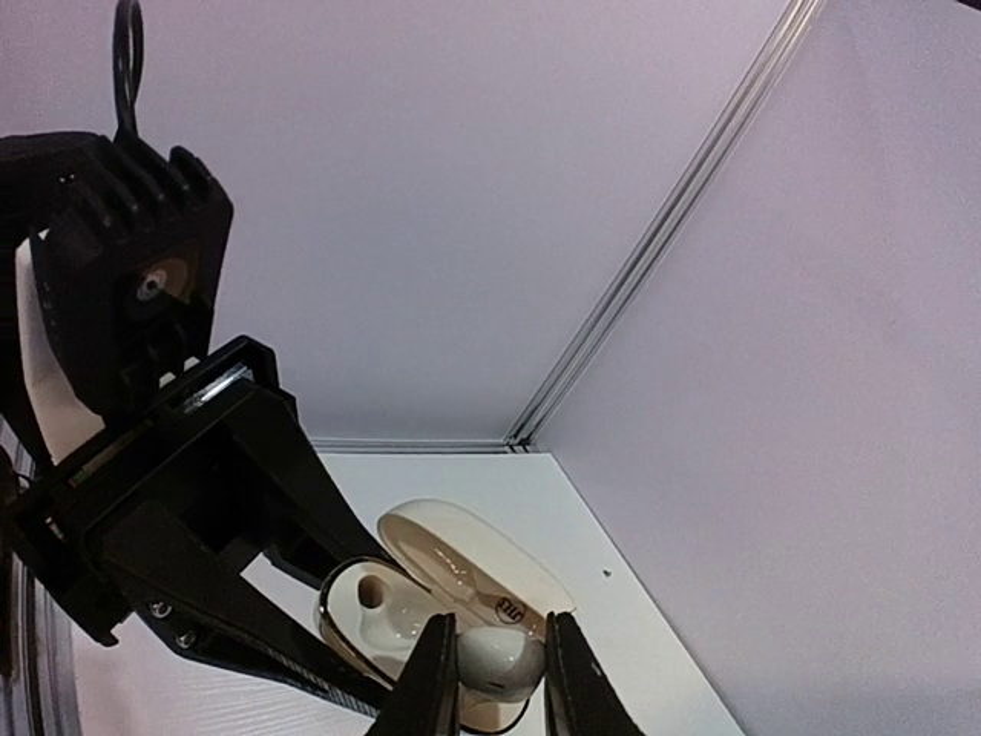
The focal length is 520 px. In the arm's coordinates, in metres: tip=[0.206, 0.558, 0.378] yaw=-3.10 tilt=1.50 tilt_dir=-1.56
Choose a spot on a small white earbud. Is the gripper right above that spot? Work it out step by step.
Small white earbud: pixel (501, 660)
Where the gripper would land: (498, 636)
Offset right in the picture: about -0.004 m
Offset up in the picture: about -0.011 m
Picture right, in the arm's axes = (cos(yaw), sin(yaw)) = (cos(-3.10), sin(-3.10)) = (-0.999, -0.042)
Picture up, in the arm's axes = (-sin(yaw), cos(yaw)) = (0.042, -0.999)
Move = offset right * picture right + offset up * picture up = -0.004 * (-0.999, -0.042) + (-0.011) * (0.042, -0.999) = (0.004, 0.011) m
New position = tip + move = (0.206, 0.558) + (0.004, 0.011) = (0.210, 0.569) m
Length of the move = sqrt(0.004^2 + 0.011^2) = 0.012 m
Lined up (within 0.02 m)? 0.012 < 0.02, so yes
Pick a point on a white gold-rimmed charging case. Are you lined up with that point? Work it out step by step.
White gold-rimmed charging case: pixel (471, 574)
Where the gripper would land: (498, 636)
Offset right in the picture: about -0.005 m
Offset up in the picture: about 0.016 m
Picture right, in the arm's axes = (cos(yaw), sin(yaw)) = (cos(-3.10), sin(-3.10)) = (-0.999, -0.042)
Picture up, in the arm's axes = (-sin(yaw), cos(yaw)) = (0.042, -0.999)
Move = offset right * picture right + offset up * picture up = -0.005 * (-0.999, -0.042) + 0.016 * (0.042, -0.999) = (0.006, -0.016) m
New position = tip + move = (0.206, 0.558) + (0.006, -0.016) = (0.212, 0.542) m
Length of the move = sqrt(0.006^2 + (-0.016)^2) = 0.017 m
Lined up (within 0.02 m)? 0.017 < 0.02, so yes
